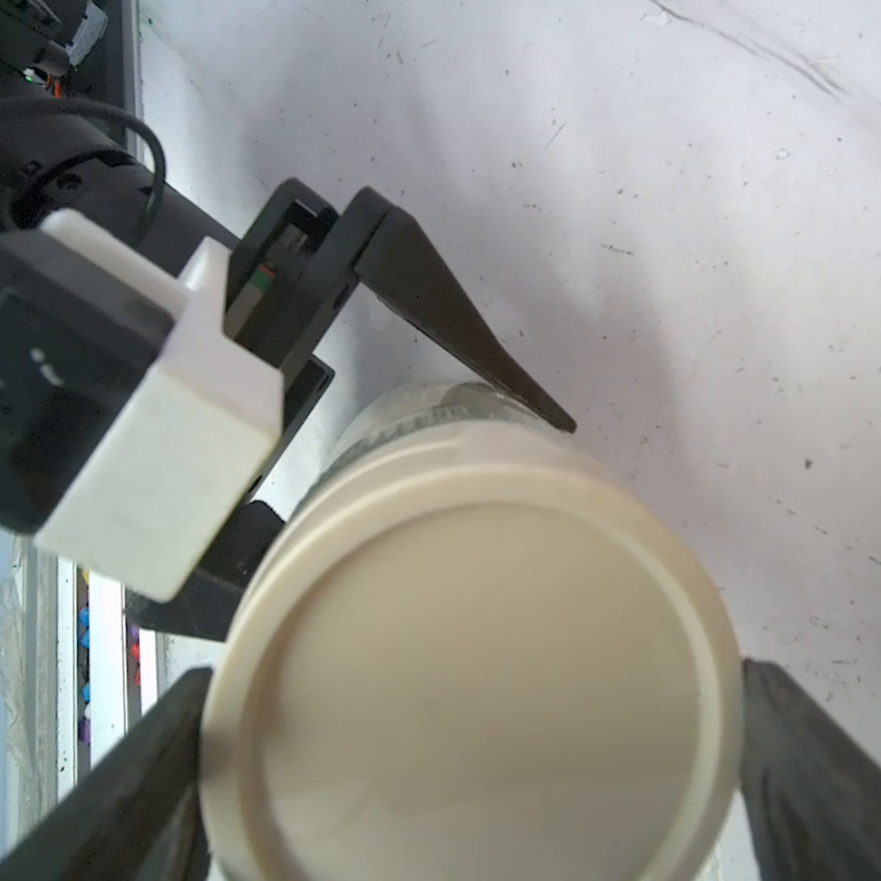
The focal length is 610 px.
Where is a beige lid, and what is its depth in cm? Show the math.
Location: (469, 730)
Endpoints: (213, 686), (739, 686)
Span in the image = 739 - 213 = 526 px
Actual span ≈ 7.1 cm
Distance = focal length × actual span / span in the image = 610 × 7.1 / 526 = 8.2 cm
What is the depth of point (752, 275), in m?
0.220
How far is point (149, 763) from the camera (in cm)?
7.5
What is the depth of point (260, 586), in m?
0.084
